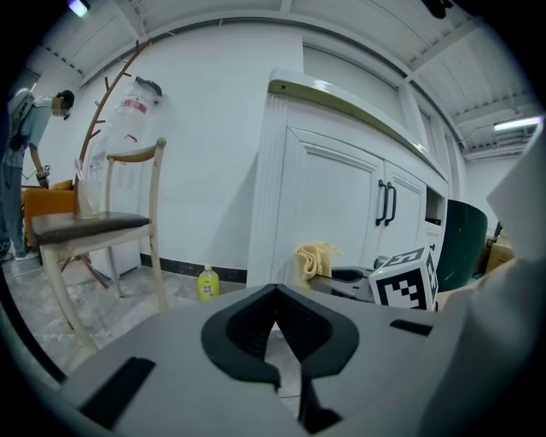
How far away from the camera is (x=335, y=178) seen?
0.873 ft

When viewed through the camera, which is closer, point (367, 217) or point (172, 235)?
point (367, 217)

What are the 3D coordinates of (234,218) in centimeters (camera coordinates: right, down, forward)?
(-22.0, -0.4, 71.9)

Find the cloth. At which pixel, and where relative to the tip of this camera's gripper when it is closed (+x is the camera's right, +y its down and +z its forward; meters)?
(314, 258), offset (0.065, 0.014, 0.104)

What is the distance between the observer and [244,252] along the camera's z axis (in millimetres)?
739

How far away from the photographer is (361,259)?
0.297 m

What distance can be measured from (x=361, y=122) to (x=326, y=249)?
13.69 inches

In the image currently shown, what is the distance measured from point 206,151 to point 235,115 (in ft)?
0.981

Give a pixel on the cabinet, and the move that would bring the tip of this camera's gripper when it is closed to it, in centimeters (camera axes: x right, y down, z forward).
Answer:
(332,206), offset (12.5, -8.4, 16.1)

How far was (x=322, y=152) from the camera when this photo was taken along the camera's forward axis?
0.254m

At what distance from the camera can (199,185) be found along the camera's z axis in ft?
2.245

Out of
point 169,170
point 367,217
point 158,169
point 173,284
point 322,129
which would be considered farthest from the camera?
point 169,170

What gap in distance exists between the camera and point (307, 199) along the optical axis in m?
0.263

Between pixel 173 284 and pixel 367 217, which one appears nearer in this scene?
pixel 367 217

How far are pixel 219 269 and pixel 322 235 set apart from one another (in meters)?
0.687

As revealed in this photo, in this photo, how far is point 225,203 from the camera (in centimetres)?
70.7

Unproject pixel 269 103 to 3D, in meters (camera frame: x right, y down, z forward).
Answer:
(-0.008, -0.257, 0.229)

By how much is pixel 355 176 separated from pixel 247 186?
56.3 cm

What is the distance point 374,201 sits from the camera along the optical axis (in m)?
0.284
